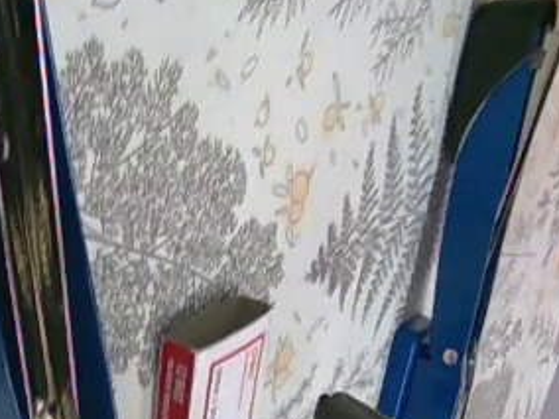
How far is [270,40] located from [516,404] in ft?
1.620

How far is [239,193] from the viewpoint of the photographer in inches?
9.27

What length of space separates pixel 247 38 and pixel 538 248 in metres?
0.391

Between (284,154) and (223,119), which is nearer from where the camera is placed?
(223,119)

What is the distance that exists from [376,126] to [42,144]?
0.188 m

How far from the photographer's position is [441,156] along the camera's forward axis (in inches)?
14.58

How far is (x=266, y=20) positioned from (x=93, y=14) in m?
0.066

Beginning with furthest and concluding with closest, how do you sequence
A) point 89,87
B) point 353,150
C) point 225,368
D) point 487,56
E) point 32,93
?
1. point 487,56
2. point 353,150
3. point 225,368
4. point 89,87
5. point 32,93

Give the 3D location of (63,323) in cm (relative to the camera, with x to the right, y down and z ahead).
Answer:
(-3.8, 2.0, 14.4)

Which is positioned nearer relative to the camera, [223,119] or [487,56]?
[223,119]

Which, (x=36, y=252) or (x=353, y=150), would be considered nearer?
(x=36, y=252)

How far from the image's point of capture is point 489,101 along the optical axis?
1.166 feet

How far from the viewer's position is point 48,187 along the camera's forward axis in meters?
0.134

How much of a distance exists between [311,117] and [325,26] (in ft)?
0.084

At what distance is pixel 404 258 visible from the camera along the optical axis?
1.190ft

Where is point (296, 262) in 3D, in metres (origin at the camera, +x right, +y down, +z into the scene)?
(0.004, 0.017, 0.277)

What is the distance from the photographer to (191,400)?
216 mm

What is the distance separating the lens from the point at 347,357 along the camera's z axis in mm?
337

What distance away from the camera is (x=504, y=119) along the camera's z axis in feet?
1.162

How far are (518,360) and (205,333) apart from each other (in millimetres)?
432

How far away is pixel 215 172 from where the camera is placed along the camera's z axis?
22.2 cm

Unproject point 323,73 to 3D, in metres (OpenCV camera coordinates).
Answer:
(0.011, -0.039, 0.261)

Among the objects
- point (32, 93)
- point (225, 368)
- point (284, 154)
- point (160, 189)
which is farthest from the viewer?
point (284, 154)
